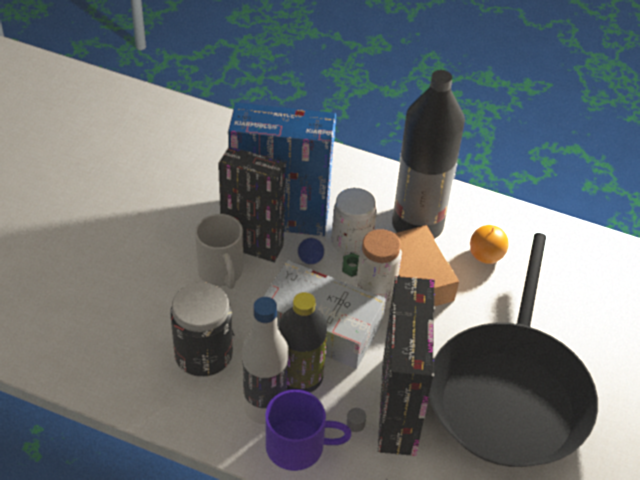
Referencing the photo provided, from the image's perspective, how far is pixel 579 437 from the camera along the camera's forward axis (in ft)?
4.840

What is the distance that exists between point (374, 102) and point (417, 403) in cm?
165.0

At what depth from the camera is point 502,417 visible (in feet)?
4.999

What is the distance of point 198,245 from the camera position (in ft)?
5.307

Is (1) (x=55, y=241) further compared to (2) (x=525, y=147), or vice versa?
(2) (x=525, y=147)

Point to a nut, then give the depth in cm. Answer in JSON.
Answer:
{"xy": [350, 260], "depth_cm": 170.1}

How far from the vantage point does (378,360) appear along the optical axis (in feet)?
5.201

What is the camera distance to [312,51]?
10.038 ft

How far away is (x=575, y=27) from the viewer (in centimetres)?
318.5

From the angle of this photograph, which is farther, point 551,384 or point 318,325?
point 551,384

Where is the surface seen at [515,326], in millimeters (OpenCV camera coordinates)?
(289, 128, 1583)

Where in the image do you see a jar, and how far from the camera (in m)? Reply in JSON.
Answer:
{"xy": [352, 219], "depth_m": 1.652}

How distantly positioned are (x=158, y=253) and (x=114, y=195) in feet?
0.495

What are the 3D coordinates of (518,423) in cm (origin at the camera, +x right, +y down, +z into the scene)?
(28.1, 26.0, 151.8)

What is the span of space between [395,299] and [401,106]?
5.166 feet

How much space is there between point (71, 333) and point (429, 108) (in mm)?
624

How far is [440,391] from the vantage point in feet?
5.042

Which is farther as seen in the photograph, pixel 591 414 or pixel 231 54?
pixel 231 54

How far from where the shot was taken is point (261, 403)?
1.466 metres
